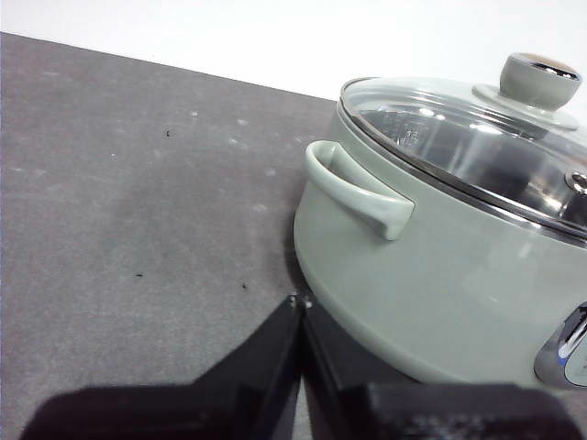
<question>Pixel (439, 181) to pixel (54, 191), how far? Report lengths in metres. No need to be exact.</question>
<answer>around 0.31 m</answer>
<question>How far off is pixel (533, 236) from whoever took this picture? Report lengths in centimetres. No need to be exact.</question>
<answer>around 20 cm</answer>
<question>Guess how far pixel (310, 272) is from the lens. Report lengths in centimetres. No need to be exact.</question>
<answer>around 29 cm</answer>
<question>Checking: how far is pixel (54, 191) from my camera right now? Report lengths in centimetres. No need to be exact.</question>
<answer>around 35 cm</answer>
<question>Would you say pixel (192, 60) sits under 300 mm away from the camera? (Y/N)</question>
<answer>N</answer>
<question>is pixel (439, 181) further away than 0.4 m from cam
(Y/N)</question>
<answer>N</answer>
